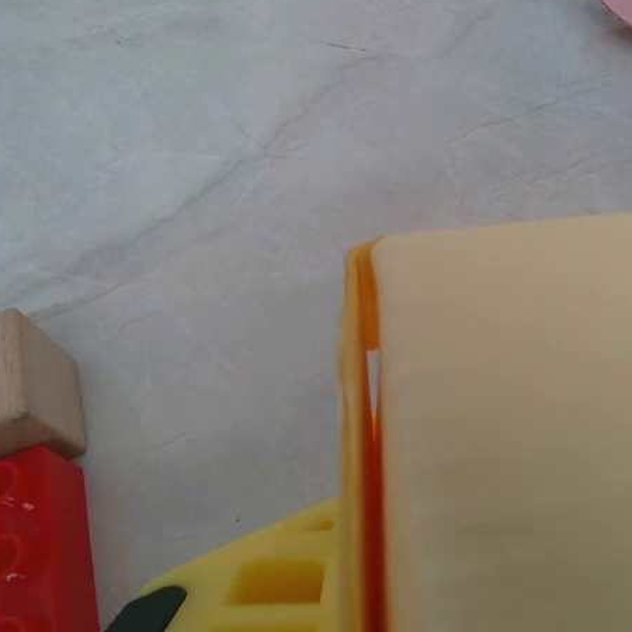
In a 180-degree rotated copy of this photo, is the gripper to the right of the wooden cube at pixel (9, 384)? No
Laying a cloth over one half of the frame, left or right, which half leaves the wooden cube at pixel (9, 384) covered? Left
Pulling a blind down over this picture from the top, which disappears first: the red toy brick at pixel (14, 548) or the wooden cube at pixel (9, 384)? The wooden cube
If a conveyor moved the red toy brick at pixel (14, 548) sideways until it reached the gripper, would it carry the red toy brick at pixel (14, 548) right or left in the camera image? Right
